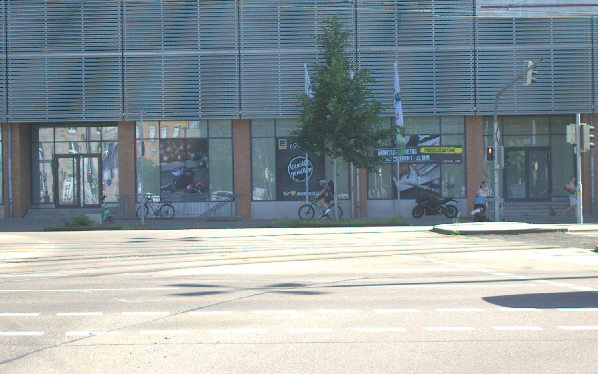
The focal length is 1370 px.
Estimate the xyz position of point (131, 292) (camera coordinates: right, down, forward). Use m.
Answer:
(-2.13, 1.34, 17.40)

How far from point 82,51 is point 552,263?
43113 millimetres

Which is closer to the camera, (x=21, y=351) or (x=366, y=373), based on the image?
(x=366, y=373)

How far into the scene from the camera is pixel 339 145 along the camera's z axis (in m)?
54.6

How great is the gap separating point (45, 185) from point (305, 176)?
12.7 m

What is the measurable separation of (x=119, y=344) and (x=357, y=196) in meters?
50.9

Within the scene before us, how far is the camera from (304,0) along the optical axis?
62530mm

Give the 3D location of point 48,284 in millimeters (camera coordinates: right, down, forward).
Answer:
(-3436, 1330, 18775)

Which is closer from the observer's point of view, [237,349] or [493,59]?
[237,349]

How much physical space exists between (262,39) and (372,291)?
4582cm

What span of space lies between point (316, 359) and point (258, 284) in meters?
7.25

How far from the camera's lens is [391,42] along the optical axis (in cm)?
6235

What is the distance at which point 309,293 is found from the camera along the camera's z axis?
680 inches

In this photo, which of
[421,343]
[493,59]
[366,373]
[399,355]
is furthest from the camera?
[493,59]

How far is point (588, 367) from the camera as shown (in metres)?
11.1

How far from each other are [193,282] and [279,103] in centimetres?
4396

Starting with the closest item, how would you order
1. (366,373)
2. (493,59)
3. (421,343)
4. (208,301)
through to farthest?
(366,373)
(421,343)
(208,301)
(493,59)

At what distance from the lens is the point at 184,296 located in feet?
55.2

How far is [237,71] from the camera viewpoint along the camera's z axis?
6272cm

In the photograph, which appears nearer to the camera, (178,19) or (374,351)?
(374,351)

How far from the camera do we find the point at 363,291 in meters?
17.6

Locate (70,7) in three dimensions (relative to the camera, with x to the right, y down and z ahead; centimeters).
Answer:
(-1049, -821, 6303)

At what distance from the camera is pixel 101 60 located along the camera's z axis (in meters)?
63.1
